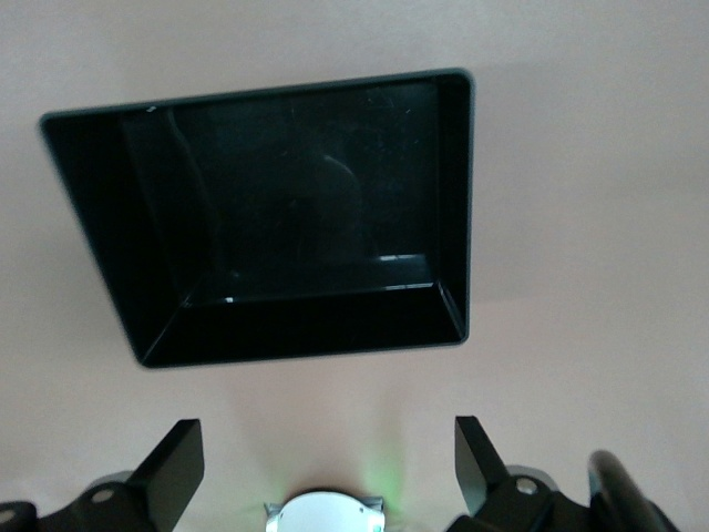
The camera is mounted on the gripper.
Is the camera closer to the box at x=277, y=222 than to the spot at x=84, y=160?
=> Nope.
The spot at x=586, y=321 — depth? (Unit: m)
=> About 0.51 m.
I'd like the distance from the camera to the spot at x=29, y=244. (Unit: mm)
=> About 472 mm.
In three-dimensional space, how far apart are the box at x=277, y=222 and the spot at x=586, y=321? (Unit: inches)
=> About 15 in.
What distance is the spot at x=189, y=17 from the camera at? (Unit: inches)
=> About 15 in.
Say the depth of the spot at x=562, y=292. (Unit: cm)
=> About 49 cm.
